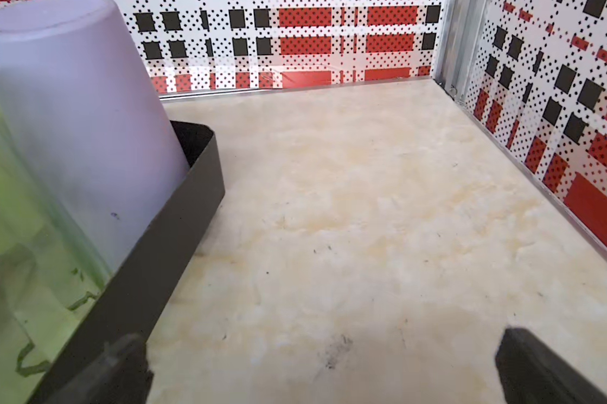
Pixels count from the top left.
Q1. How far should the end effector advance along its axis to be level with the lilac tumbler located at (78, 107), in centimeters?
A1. 9.5 centimeters

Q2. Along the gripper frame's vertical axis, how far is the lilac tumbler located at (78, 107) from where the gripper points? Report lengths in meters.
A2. Up: 0.032 meters

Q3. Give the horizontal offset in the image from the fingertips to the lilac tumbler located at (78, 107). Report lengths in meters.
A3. Left: 0.112 meters

